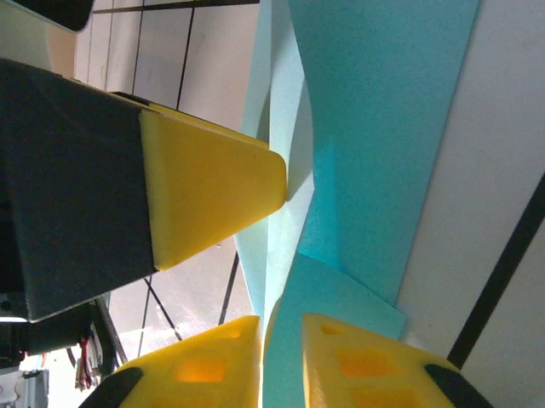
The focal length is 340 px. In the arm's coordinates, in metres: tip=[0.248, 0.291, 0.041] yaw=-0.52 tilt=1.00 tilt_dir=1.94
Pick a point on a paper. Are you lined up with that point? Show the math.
Paper: pixel (375, 127)
Spot straight below the gripper: (350, 314)
Offset right in the image ≈ 0.015 m
Offset up in the image ≈ 0.060 m
Image right, in the arm's axes = (cos(yaw), sin(yaw)) = (cos(-0.52), sin(-0.52)) = (0.868, -0.497)
Image up, in the arm's axes = (-sin(yaw), cos(yaw)) = (0.497, 0.868)
Move = offset right * image right + offset up * image up = 0.015 * (0.868, -0.497) + 0.060 * (0.497, 0.868) = (0.043, 0.045) m
Goal = tip + move = (0.248, 0.291) + (0.043, 0.045) = (0.291, 0.336) m
Length of the move = sqrt(0.043^2 + 0.045^2) = 0.062 m
Lined up (within 0.02 m)? 0.062 >= 0.02, so no
